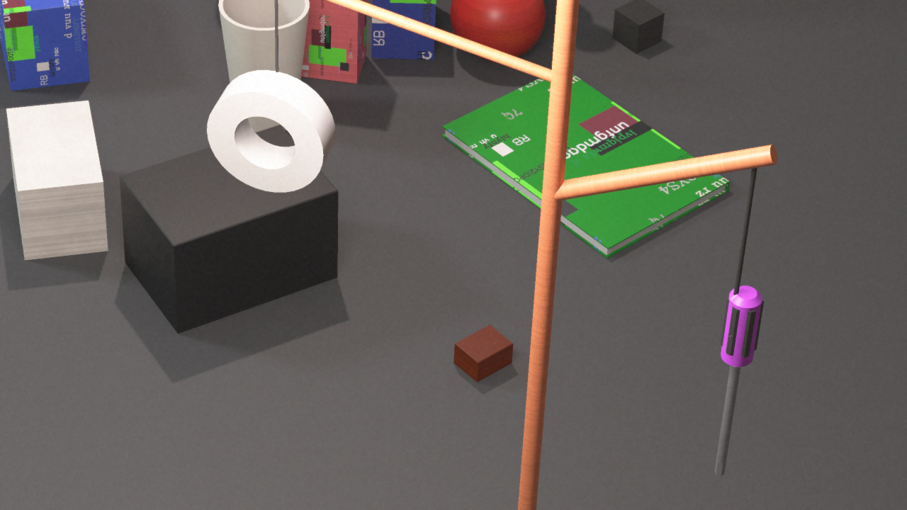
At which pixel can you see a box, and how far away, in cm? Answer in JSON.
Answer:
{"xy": [224, 236], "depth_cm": 164.8}

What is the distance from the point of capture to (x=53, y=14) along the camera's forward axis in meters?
1.847

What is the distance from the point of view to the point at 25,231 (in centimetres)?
171.7

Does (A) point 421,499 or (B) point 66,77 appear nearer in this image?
(A) point 421,499

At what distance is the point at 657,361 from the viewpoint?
167.7 cm

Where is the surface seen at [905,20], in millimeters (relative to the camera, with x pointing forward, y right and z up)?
(2000, 367, 190)

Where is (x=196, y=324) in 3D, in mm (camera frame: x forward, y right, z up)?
(1683, -175, -47)

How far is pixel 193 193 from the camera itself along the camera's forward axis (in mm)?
1670

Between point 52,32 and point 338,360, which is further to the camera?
point 52,32

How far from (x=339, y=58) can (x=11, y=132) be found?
278mm

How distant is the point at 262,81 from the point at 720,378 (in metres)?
0.561

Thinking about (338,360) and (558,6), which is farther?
(338,360)

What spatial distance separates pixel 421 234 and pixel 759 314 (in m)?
0.579

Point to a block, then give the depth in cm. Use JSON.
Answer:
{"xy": [57, 180], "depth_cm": 170.3}

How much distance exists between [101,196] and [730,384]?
608 millimetres

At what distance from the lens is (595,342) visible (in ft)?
5.542

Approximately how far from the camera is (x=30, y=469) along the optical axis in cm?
157.7

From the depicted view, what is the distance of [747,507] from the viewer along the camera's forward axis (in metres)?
1.575

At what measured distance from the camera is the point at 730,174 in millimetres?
1837
